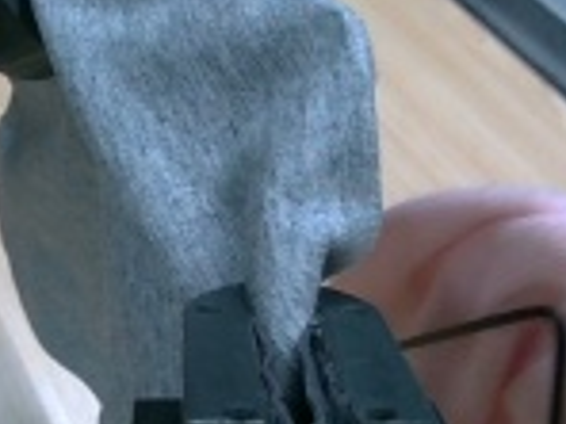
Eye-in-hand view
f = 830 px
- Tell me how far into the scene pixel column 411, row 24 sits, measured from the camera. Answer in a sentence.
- Relative to the camera, pixel column 411, row 24 sits at a depth of 62.1 cm.
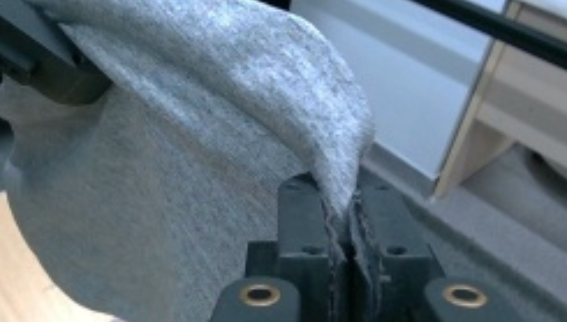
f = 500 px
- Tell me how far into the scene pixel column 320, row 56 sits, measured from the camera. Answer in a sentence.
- Relative to the camera, pixel column 320, row 56 sits at a depth of 10.0 cm.
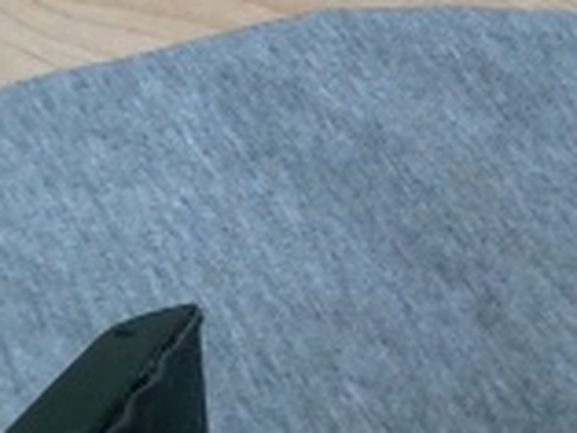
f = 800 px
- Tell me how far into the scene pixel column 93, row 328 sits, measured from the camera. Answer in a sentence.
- Relative to the camera, pixel column 93, row 328 sits at a depth of 14.4 cm.
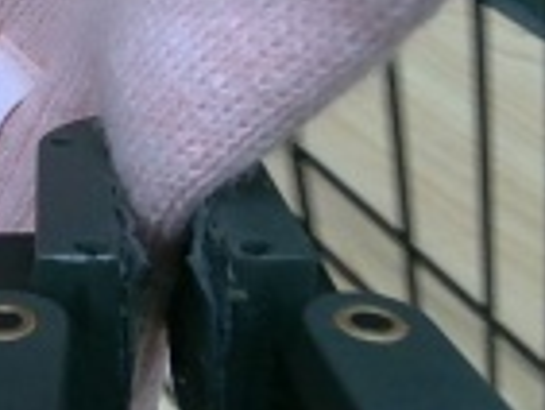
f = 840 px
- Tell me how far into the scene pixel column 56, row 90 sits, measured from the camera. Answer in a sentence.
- Relative to the camera, pixel column 56, row 90 sits at a depth of 12.4 cm.
